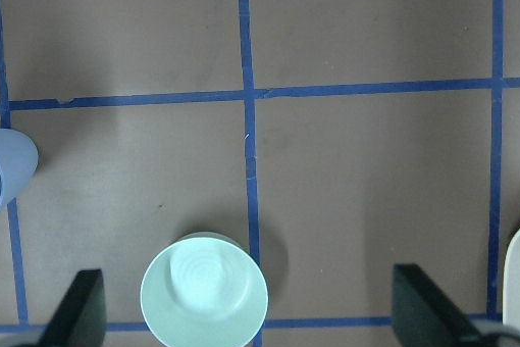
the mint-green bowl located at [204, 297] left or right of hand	left
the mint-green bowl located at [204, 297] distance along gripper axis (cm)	31
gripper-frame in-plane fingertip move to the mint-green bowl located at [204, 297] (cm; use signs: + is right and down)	(-2, 17)
